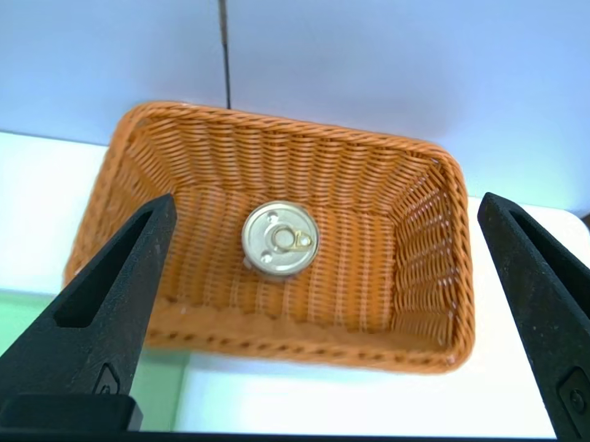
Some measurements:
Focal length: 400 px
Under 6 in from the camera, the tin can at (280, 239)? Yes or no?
No.
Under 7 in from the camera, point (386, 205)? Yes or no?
No.
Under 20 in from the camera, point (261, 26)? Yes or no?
Yes.
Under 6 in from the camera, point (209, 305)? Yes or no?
No.
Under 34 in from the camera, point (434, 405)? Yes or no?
Yes.
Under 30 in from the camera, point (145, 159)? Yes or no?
Yes.
